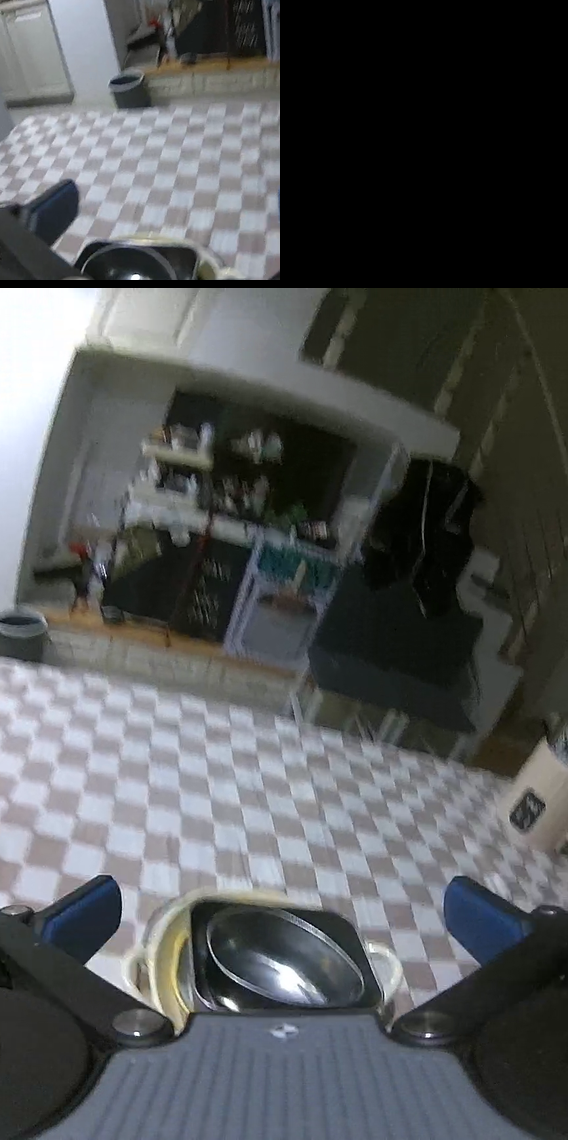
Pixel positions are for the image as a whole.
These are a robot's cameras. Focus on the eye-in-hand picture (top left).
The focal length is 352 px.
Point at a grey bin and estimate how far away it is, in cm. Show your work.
Position in the image: (129, 90)
Edges: (112, 96), (148, 87)
Span in pixels = √((148 - 112)² + (96 - 87)²) = 37 px
True span ≈ 24.4 cm
Depth = focal length · true span / span in pixels = 352 · 24.4 / 37 = 232.1 cm
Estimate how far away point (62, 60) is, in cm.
251.9
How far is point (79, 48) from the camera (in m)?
2.41
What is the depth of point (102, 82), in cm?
251.7
